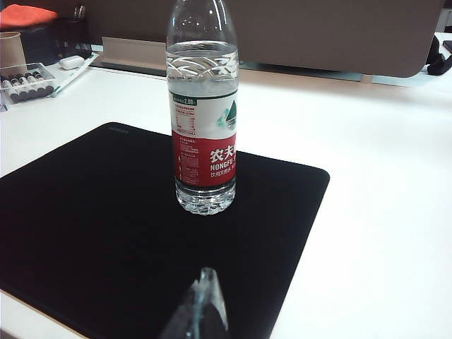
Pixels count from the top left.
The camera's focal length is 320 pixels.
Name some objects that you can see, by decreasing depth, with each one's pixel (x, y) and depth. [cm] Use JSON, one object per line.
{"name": "black mesh pen holder", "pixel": [73, 34], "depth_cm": 86.2}
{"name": "orange cloth", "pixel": [15, 15], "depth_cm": 78.6}
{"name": "clear plastic tray", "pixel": [30, 68], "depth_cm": 74.0}
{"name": "black headphones", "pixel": [438, 64], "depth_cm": 73.2}
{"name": "brown paper cup", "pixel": [11, 50], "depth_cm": 69.9}
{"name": "marker pen", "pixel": [49, 88], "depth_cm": 63.5}
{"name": "marker pen", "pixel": [40, 88], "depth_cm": 62.5}
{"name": "marker pen", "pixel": [32, 92], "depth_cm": 62.1}
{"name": "marker pen", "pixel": [24, 95], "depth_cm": 61.2}
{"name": "marker pen", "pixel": [13, 94], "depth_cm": 59.9}
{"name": "black mouse pad", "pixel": [96, 237], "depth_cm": 30.4}
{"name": "clear plastic water bottle", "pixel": [203, 56], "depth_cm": 25.7}

